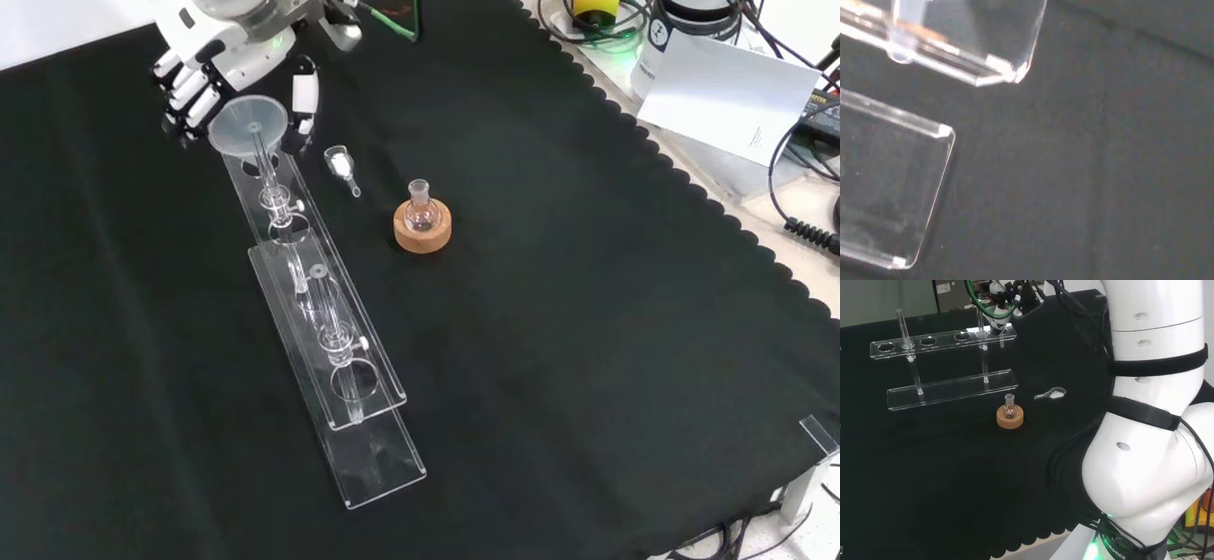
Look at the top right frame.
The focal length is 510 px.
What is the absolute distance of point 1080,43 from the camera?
44.1cm

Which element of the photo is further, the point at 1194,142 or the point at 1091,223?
the point at 1194,142

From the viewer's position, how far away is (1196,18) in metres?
0.52

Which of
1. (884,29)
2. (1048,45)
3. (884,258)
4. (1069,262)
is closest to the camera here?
(884,29)

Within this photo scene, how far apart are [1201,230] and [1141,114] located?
0.10 metres

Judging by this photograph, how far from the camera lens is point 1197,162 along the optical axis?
427mm

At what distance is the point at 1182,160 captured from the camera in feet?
1.38

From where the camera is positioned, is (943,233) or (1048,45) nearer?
(943,233)

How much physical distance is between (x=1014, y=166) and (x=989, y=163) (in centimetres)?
1.9

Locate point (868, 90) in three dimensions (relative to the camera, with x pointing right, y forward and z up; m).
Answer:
(-0.107, 0.346, 0.034)

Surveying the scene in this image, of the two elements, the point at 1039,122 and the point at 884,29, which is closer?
the point at 884,29

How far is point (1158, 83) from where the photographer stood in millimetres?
454

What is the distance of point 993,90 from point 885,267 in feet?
0.50

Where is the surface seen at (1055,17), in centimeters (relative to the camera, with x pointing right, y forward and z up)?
(2.5, 44.5, 10.7)

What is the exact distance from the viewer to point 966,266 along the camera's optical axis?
0.32 m

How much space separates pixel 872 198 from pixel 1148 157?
8.48 inches

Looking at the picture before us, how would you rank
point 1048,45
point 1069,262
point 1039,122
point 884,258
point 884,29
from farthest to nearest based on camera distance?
point 1048,45 → point 1039,122 → point 1069,262 → point 884,258 → point 884,29

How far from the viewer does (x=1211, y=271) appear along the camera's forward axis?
381 millimetres

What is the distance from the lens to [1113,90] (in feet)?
1.41

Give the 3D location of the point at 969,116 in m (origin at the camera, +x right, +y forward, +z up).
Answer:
(-0.041, 0.366, 0.017)

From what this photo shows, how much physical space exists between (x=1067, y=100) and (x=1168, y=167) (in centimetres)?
9.7

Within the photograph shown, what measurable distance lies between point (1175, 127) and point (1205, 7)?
0.551ft

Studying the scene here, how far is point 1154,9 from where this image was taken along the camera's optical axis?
1.640 ft
